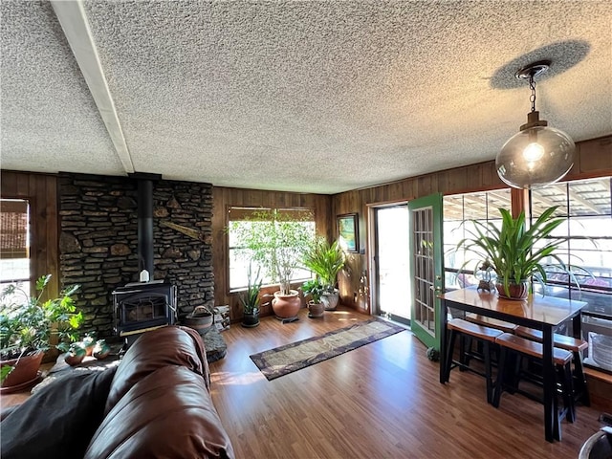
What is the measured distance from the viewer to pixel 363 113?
169 centimetres

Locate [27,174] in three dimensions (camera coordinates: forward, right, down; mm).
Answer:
(3070, -3296, -650)

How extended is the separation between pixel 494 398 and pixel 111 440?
2716mm

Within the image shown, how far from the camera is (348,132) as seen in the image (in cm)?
203

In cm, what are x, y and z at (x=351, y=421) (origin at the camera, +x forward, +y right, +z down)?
(208, 36, 154)

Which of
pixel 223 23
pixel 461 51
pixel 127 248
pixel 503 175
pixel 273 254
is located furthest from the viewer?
pixel 273 254

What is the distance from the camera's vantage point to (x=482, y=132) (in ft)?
6.77

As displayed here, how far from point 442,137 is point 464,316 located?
2.19 metres

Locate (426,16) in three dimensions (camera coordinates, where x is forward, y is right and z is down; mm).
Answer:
(913, 422, -748)

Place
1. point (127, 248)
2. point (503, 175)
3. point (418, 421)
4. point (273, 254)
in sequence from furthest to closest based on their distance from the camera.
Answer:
point (273, 254) → point (127, 248) → point (418, 421) → point (503, 175)

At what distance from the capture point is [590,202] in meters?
2.32

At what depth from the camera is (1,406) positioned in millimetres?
2322

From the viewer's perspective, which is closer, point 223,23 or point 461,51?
point 223,23

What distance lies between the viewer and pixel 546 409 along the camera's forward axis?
186 centimetres

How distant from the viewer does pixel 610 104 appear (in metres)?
1.63

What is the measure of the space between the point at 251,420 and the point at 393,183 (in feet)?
11.7

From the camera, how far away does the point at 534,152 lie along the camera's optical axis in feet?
4.23

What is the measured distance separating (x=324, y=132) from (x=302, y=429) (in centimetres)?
231

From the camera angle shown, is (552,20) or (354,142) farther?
(354,142)

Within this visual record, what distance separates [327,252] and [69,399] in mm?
3948

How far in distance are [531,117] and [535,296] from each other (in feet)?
6.55

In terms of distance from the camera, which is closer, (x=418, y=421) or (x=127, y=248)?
(x=418, y=421)

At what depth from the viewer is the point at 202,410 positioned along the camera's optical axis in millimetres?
810
